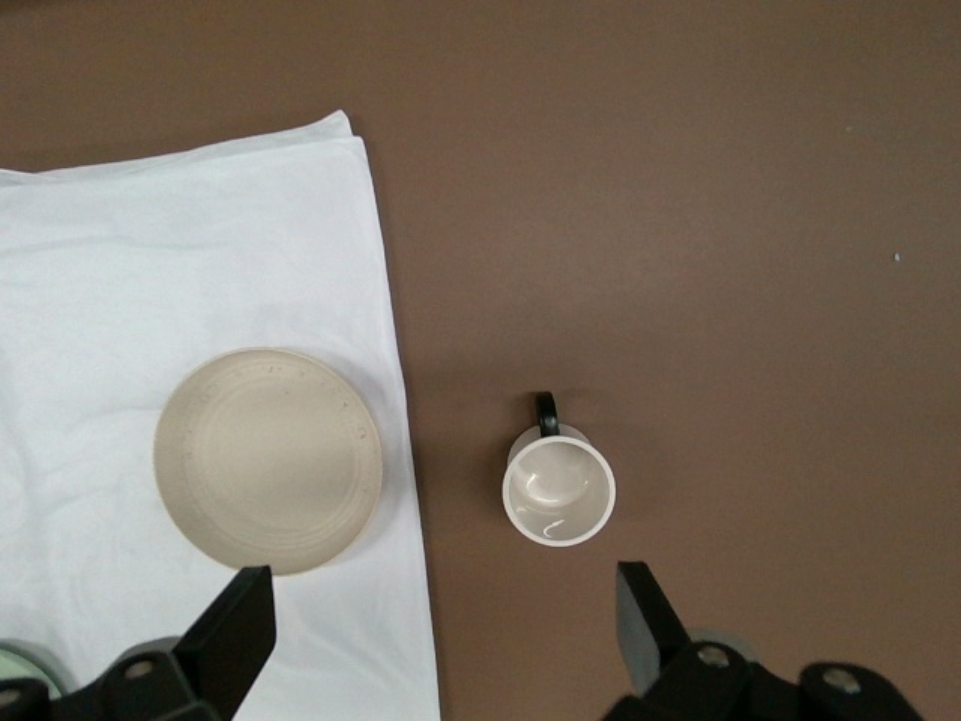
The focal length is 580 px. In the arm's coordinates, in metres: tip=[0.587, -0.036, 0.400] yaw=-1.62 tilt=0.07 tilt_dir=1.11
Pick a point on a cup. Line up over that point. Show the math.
Cup: pixel (559, 481)
Where the gripper would land: (497, 387)
Gap right in the image ~ 0.060 m
Gap up in the image ~ -0.093 m
Image right, in the arm's axes = (cos(yaw), sin(yaw)) = (cos(-1.62), sin(-1.62)) = (-0.049, -0.999)
Image up, in the arm's axes = (-sin(yaw), cos(yaw)) = (0.999, -0.049)
Move = gap right * image right + gap up * image up = 0.060 * (-0.049, -0.999) + (-0.093) * (0.999, -0.049) = (-0.096, -0.055) m
New position = tip + move = (0.587, -0.036) + (-0.096, -0.055) = (0.491, -0.091) m
Distance to move = sqrt((-0.096)**2 + (-0.055)**2) = 0.111 m
Lined up already (within 0.02 m)? 0.111 >= 0.02, so no
